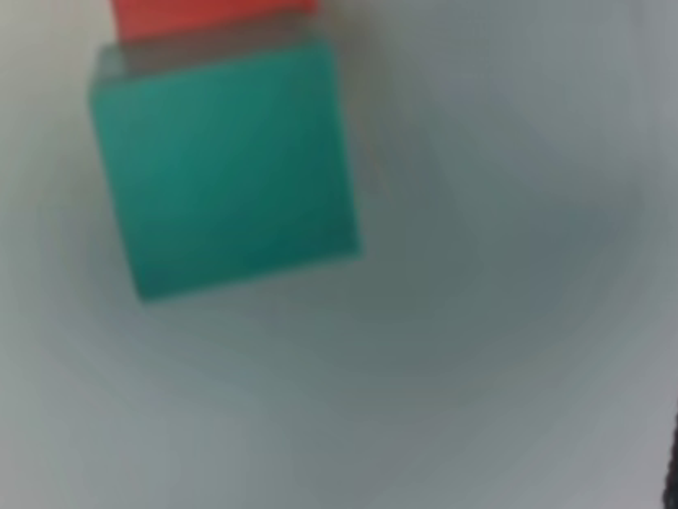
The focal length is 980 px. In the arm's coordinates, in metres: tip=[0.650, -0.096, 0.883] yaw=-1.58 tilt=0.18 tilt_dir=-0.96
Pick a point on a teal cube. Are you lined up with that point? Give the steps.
Teal cube: pixel (219, 124)
Going straight down, the gripper lands at: (224, 277)
Offset right in the image ≈ 0.000 m
Offset up in the image ≈ 0.027 m
Image right, in the arm's axes = (cos(yaw), sin(yaw)) = (cos(-1.58), sin(-1.58)) = (-0.009, -1.000)
Image up, in the arm's axes = (-sin(yaw), cos(yaw)) = (1.000, -0.009)
Move = offset right * image right + offset up * image up = 0.000 * (-0.009, -1.000) + 0.027 * (1.000, -0.009) = (0.027, 0.000) m
Goal = tip + move = (0.650, -0.096) + (0.027, 0.000) = (0.677, -0.096) m
Distance to move = sqrt(0.027^2 + 0.000^2) = 0.027 m
Lined up (within 0.02 m)? 0.027 >= 0.02, so no
